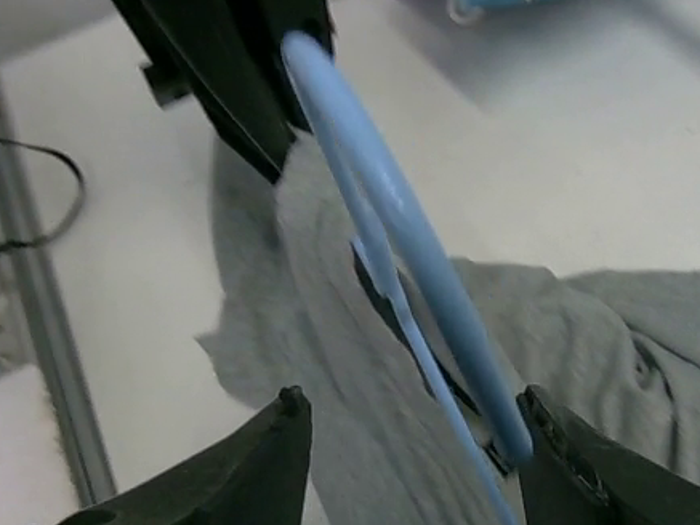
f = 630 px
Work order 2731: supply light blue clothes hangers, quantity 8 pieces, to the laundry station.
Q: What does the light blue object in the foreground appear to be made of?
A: Smooth plastic, or plastic-coated wire
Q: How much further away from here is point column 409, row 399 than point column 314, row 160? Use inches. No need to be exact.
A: about 2 inches
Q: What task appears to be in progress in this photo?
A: A robot appears to be putting a grey garment on a hanger.
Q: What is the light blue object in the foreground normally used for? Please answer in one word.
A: Hanging
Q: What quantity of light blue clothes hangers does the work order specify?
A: 8 pieces
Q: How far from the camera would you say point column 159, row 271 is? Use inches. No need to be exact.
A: about 18 inches
